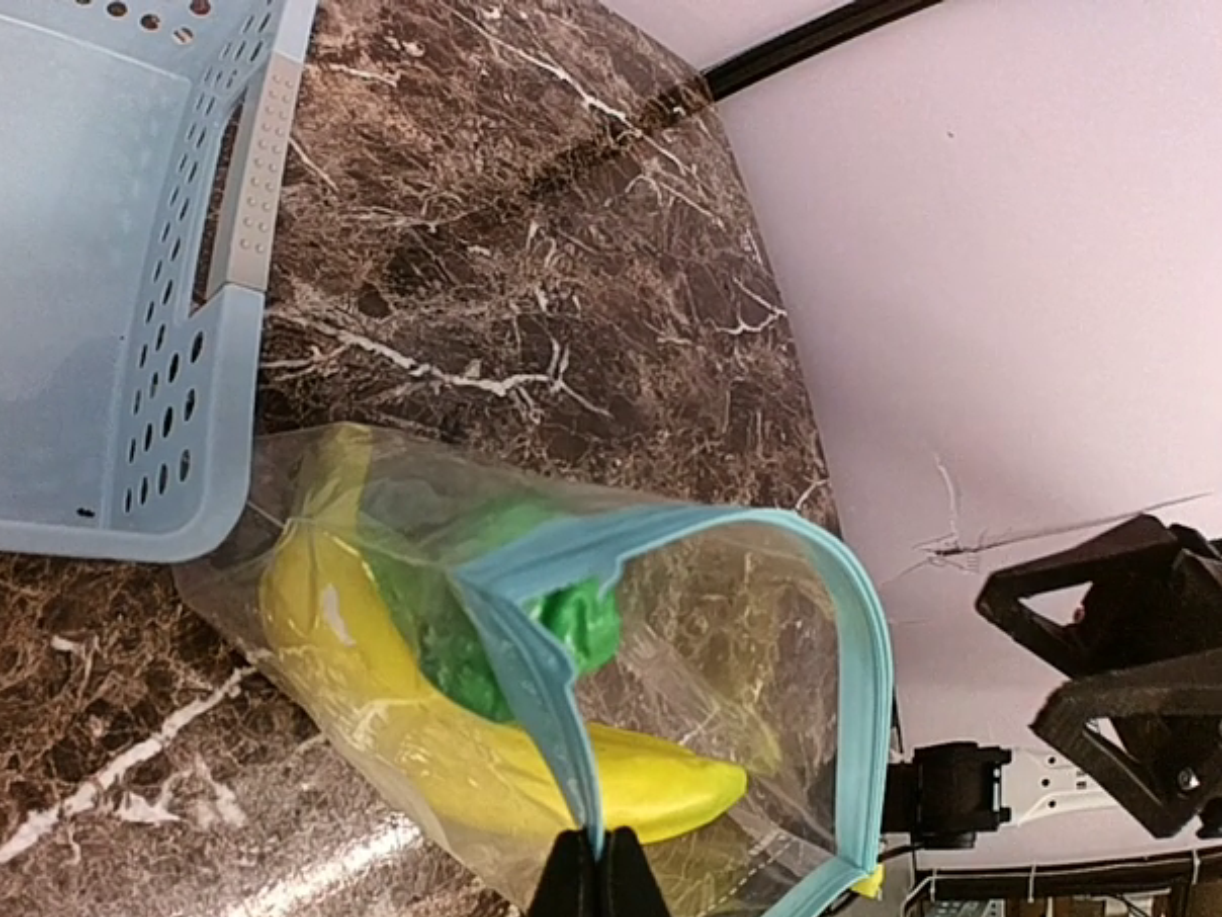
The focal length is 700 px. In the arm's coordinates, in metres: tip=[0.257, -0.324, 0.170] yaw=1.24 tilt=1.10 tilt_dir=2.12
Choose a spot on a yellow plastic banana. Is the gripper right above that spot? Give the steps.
Yellow plastic banana: pixel (480, 774)
Where the gripper would land: (210, 768)
Error right in the image ≈ 0.020 m
Error up in the image ≈ 0.009 m
Image right, in the arm's axes = (cos(yaw), sin(yaw)) = (cos(1.24), sin(1.24)) = (0.325, 0.946)
Image up, in the arm's axes = (-sin(yaw), cos(yaw)) = (-0.946, 0.325)
Move = error right × image right + error up × image up = 0.020 × (0.325, 0.946) + 0.009 × (-0.946, 0.325) = (-0.002, 0.022) m
Target = tip + move = (0.257, -0.324) + (-0.002, 0.022) = (0.255, -0.302) m
Length of the move = √((-0.002)² + 0.022²) = 0.022 m
Lined up (within 0.02 m)? 0.022 ≥ 0.02, so no
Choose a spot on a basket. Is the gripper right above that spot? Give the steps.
Basket: pixel (102, 383)
Where the gripper would land: (210, 768)
Error right in the image ≈ -0.055 m
Error up in the image ≈ 0.113 m
Image right, in the arm's axes = (cos(yaw), sin(yaw)) = (cos(1.24), sin(1.24)) = (0.325, 0.946)
Image up, in the arm's axes = (-sin(yaw), cos(yaw)) = (-0.946, 0.325)
Move = error right × image right + error up × image up = -0.055 × (0.325, 0.946) + 0.113 × (-0.946, 0.325) = (-0.125, -0.015) m
Target = tip + move = (0.257, -0.324) + (-0.125, -0.015) = (0.132, -0.339) m
Length of the move = √((-0.125)² + (-0.015)²) = 0.126 m
Lined up (within 0.02 m)? 0.126 ≥ 0.02, so no
